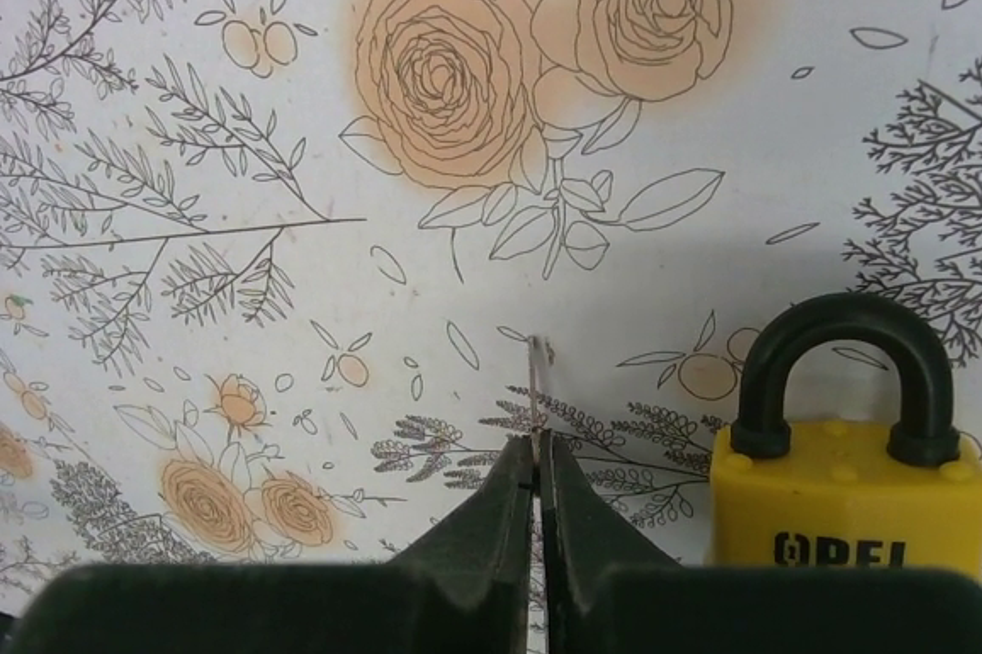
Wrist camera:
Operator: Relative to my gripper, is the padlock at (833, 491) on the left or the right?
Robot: From what I can see, right.
